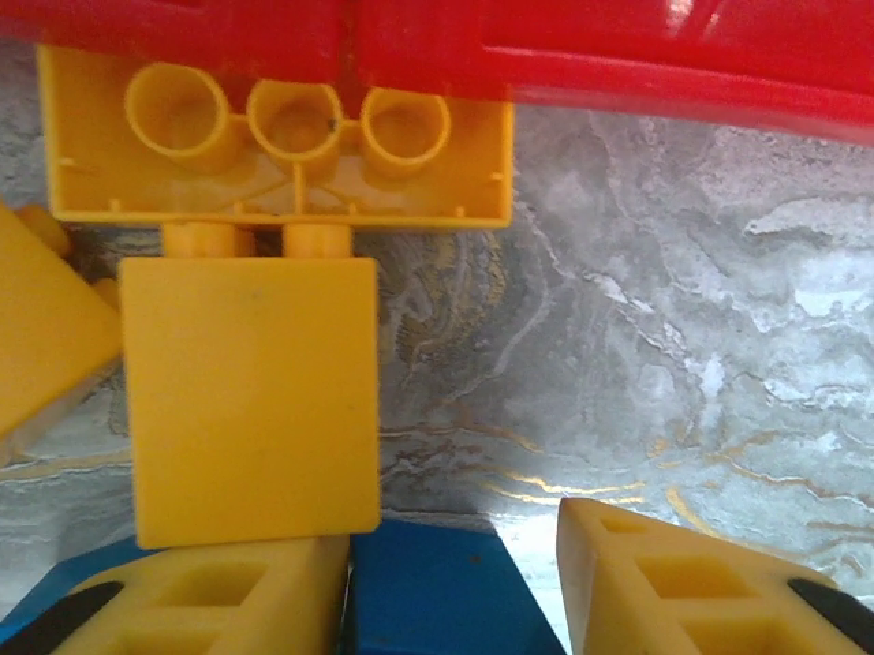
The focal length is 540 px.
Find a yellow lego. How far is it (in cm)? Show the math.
Position in the image: (253, 396)
Opposite edges: (248, 258), (253, 540)
Span in the image = sqrt((253 - 248)**2 + (540 - 258)**2) = 282 px
Physical span ~ 3.8 cm
Distance from the camera = focal length * physical span / span in the image = 540 * 3.8 / 282 = 7.3 cm
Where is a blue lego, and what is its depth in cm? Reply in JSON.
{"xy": [430, 601], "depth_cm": 8.0}
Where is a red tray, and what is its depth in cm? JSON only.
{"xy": [615, 55], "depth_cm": 6.8}
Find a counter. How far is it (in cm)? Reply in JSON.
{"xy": [656, 341], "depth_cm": 11.5}
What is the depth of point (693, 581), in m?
0.070
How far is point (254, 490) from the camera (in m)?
0.070
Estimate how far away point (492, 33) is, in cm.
6.4
